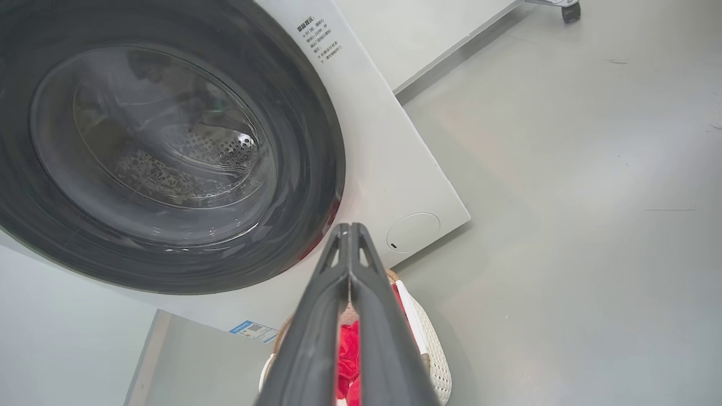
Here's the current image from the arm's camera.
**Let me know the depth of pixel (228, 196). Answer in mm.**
Depth: 474 mm.

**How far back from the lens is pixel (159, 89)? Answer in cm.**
Somewhere near 35.3 cm.

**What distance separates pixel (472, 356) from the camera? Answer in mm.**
The camera is 473 mm from pixel (472, 356).

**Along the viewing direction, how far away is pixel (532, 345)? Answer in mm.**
I'd say 428 mm.

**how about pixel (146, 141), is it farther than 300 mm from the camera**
yes

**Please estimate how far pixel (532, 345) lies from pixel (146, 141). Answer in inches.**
Close to 26.1 in.

